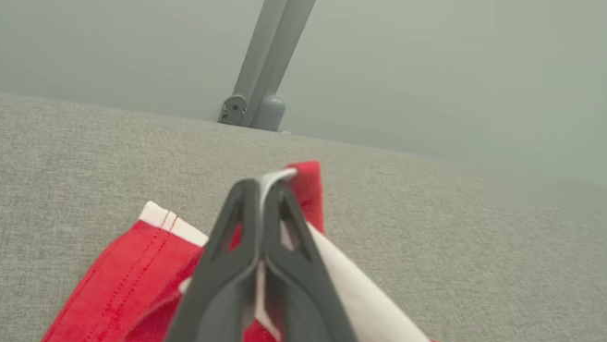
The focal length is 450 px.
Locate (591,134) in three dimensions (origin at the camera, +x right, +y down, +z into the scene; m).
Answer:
(0.538, -0.069, 0.902)

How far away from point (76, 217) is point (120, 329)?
0.213ft

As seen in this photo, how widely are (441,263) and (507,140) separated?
641 millimetres

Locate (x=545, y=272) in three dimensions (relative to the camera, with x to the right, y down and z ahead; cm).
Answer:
(16.8, 7.1, 33.3)

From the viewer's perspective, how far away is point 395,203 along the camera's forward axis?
1.058ft

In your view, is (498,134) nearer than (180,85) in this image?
No

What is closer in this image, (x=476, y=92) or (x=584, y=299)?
(x=584, y=299)

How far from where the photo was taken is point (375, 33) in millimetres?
652

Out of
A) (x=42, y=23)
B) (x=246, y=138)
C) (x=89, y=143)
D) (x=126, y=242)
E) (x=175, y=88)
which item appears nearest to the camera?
(x=126, y=242)

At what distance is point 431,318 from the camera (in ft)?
0.81

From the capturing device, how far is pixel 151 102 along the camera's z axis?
602 mm

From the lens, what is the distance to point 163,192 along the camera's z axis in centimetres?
23.9

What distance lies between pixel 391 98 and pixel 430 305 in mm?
518

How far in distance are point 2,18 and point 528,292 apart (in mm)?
575

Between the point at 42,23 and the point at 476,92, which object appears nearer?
the point at 42,23

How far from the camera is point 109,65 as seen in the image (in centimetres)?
55.2

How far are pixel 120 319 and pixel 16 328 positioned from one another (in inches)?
1.48

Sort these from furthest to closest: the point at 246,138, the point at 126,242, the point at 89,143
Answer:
the point at 246,138, the point at 89,143, the point at 126,242

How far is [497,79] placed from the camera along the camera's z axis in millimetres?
759

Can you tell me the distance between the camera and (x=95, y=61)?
1.782ft

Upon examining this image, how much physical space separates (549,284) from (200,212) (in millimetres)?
243

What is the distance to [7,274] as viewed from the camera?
16.6 centimetres

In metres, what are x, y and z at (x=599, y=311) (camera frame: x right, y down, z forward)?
(0.197, 0.095, 0.321)
